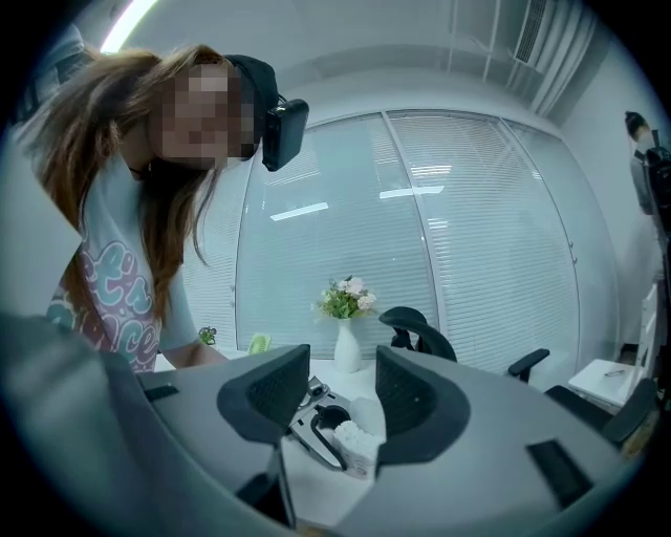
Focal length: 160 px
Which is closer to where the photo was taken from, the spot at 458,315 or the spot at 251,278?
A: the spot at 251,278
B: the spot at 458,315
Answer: B
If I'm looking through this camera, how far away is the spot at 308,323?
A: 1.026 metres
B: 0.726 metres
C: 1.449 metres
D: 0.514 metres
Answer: B
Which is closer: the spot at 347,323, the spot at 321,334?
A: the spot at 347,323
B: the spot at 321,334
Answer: A
